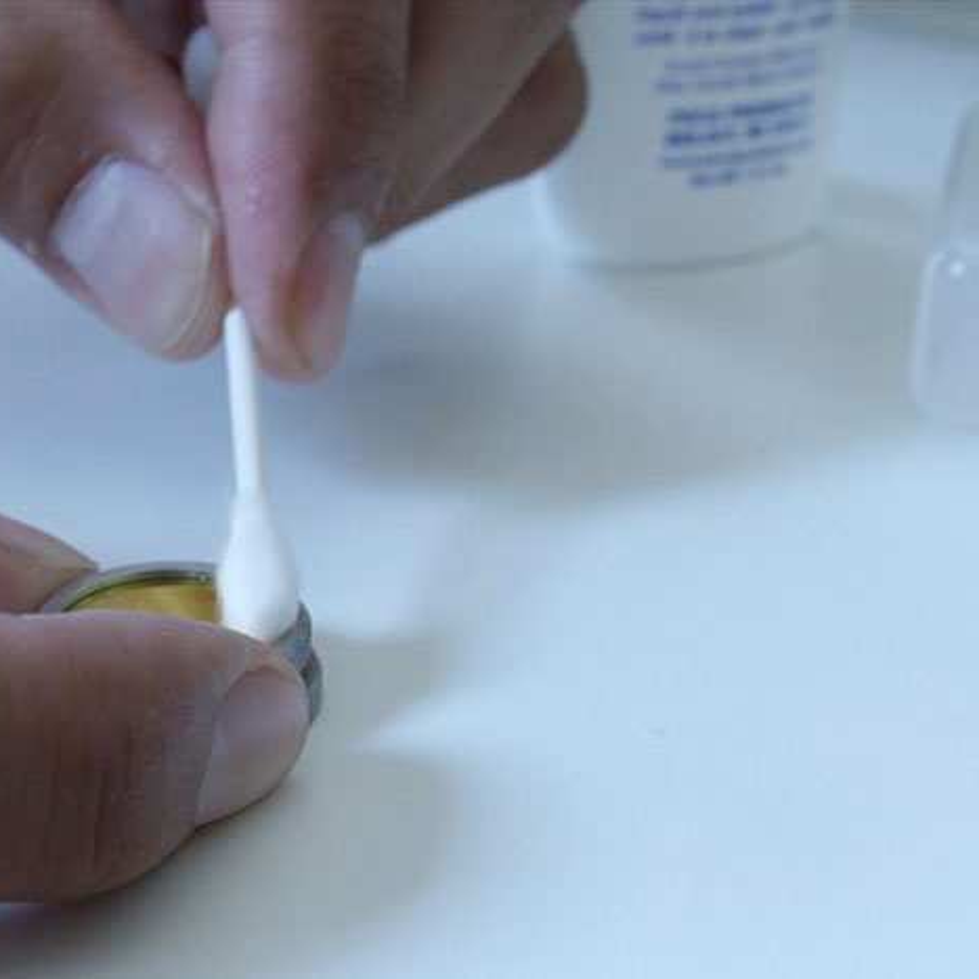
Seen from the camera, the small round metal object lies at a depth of nine inches.
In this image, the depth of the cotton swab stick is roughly nine inches.
